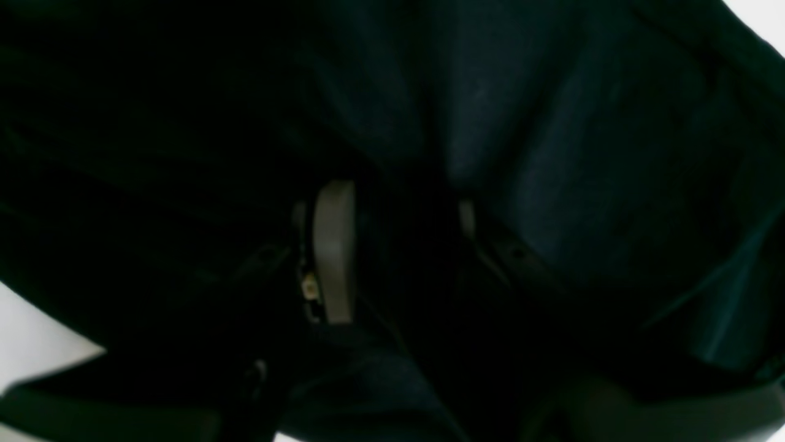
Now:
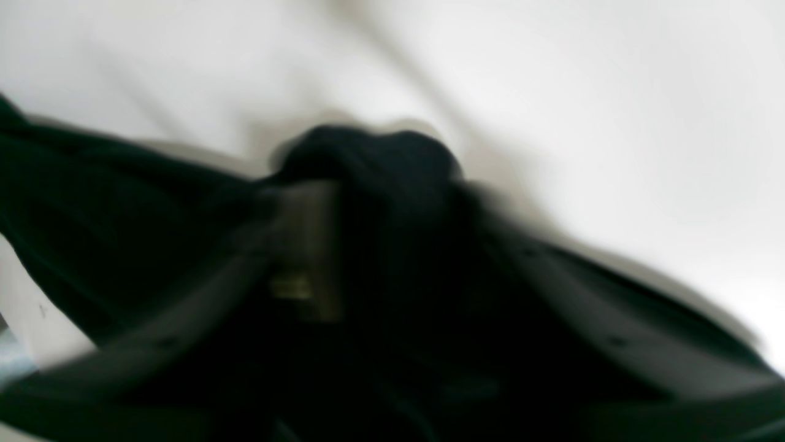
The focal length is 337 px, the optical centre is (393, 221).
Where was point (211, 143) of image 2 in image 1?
out of view
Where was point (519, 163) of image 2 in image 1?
out of view
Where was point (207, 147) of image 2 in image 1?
out of view
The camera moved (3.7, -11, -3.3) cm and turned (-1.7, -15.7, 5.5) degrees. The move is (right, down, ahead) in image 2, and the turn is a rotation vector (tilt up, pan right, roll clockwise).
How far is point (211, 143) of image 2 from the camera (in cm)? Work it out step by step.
Match in image 1: out of view, so can't triangulate
Depth: about 16.8 cm
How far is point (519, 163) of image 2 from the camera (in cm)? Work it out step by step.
Match in image 1: out of view, so can't triangulate
Depth: about 11.3 cm
